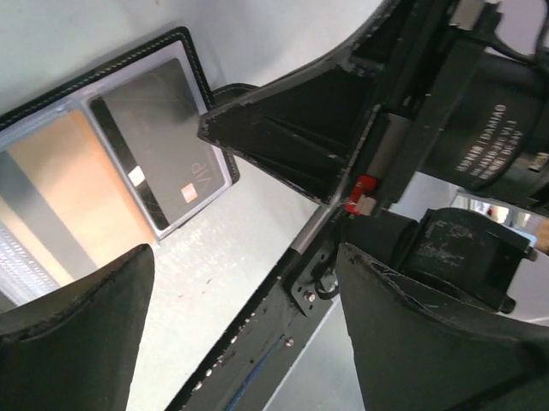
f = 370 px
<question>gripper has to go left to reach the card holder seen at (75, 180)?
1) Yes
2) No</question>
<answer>1</answer>
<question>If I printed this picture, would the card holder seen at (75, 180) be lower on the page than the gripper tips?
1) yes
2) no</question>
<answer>2</answer>
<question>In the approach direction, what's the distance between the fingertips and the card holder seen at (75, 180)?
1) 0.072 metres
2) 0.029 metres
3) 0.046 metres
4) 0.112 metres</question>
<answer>3</answer>
